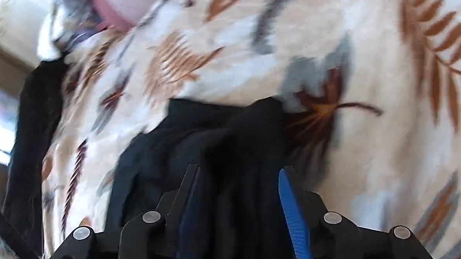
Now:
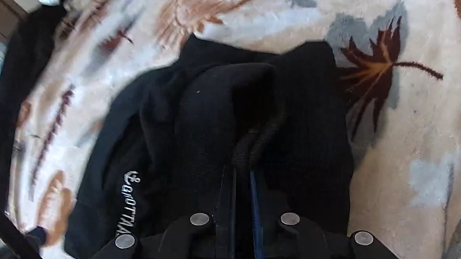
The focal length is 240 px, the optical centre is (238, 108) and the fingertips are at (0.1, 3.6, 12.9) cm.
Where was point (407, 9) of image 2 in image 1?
[351, 44]
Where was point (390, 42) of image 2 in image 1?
[335, 82]
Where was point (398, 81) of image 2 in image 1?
[340, 123]
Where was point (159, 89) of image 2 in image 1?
[151, 154]
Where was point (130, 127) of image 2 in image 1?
[135, 185]
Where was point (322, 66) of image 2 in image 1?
[271, 123]
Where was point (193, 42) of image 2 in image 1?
[174, 104]
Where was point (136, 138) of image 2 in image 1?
[141, 194]
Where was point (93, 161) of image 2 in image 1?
[112, 210]
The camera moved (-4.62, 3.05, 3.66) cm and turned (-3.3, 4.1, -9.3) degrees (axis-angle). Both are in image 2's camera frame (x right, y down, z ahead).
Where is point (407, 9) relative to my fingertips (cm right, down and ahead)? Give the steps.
Same point in image 1: (351, 44)
Lens distortion: too large to triangulate
Depth ~ 14.7 cm
Right of the camera ~ 13.7 cm
Down from the camera ~ -8.1 cm
Offset = (right, down, depth) - fingertips = (13.7, -8.1, 14.7) - (0.1, 3.6, 12.9) = (13.6, -11.7, 1.8) cm
Between the fingers? no
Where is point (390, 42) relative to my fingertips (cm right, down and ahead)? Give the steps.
Same point in image 1: (335, 82)
Lens distortion: too large to triangulate
Depth ~ 15.2 cm
Right of the camera ~ 11.6 cm
Down from the camera ~ -5.1 cm
Offset = (right, down, depth) - fingertips = (11.6, -5.1, 15.2) - (0.1, 3.6, 12.9) = (11.5, -8.7, 2.3) cm
Between the fingers? no
